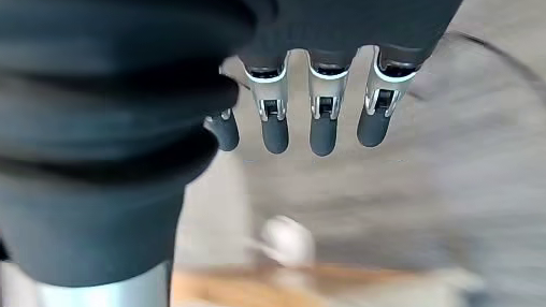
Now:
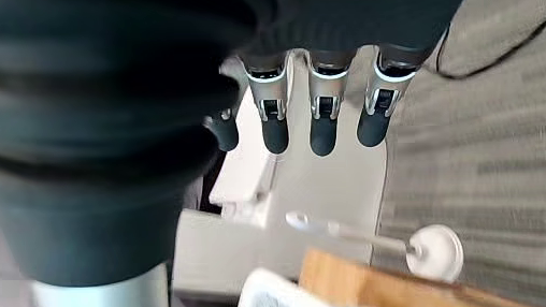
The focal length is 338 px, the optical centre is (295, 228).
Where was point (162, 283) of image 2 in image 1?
on the gripper
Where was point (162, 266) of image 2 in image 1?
on the gripper
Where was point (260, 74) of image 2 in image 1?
on the gripper
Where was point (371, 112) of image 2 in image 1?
on the gripper
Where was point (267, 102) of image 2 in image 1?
on the gripper
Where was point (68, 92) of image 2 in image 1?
on the gripper
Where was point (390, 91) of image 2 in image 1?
on the gripper
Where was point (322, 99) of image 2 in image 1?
on the gripper
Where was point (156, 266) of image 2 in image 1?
on the gripper
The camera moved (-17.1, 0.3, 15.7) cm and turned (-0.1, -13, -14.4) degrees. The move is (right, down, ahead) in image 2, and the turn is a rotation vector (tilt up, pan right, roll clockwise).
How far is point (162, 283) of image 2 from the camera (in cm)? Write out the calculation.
Same point in image 1: it moves with the camera, so can't triangulate
Depth ≈ 6.6 cm
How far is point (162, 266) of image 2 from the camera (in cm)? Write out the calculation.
Same point in image 1: it moves with the camera, so can't triangulate
Depth ≈ 6.4 cm
